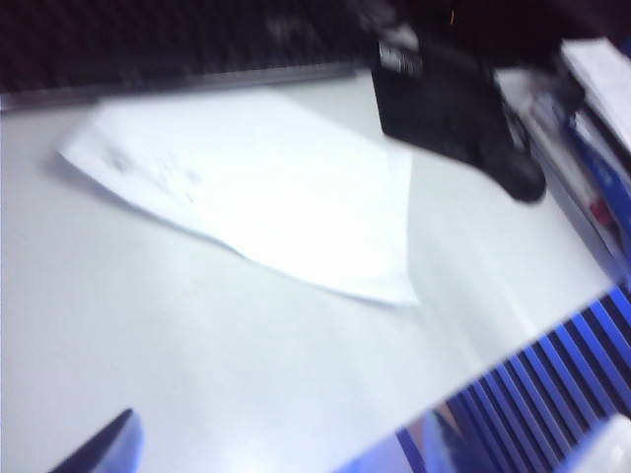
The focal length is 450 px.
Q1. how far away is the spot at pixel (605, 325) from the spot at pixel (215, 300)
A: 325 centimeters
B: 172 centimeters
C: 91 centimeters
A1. C

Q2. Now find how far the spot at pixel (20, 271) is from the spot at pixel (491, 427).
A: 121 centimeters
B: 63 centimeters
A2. A

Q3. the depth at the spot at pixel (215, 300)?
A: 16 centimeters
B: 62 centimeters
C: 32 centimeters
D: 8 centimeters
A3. C

